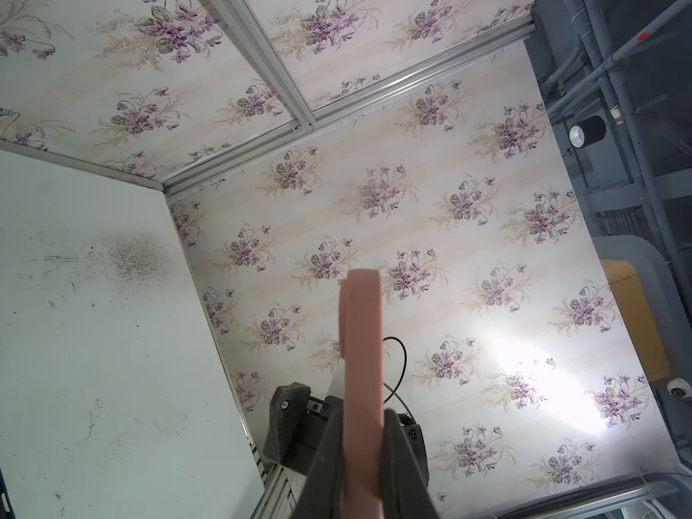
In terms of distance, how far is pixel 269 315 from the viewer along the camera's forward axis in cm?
80.0

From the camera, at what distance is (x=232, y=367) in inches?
32.16

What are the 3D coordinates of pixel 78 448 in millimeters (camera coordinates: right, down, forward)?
(-343, 228, 407)

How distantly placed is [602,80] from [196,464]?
2.794 metres

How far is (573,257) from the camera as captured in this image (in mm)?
695

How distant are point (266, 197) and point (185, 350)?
380 millimetres

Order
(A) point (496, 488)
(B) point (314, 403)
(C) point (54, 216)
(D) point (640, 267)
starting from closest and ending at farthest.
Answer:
1. (B) point (314, 403)
2. (C) point (54, 216)
3. (A) point (496, 488)
4. (D) point (640, 267)

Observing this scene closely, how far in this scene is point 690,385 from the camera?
1.787 m

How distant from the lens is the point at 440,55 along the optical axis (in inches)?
26.67

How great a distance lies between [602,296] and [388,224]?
1.801ft

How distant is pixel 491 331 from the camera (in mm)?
728

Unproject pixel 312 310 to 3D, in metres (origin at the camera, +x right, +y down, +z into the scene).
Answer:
(-0.085, 0.124, 0.786)

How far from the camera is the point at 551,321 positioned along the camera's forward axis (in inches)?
27.79

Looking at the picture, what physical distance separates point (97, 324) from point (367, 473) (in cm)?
56.4

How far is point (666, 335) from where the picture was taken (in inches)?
71.30

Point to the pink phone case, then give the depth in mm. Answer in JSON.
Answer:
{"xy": [361, 360], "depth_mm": 82}

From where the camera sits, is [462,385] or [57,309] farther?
[462,385]

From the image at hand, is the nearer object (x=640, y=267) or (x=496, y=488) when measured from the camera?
(x=496, y=488)
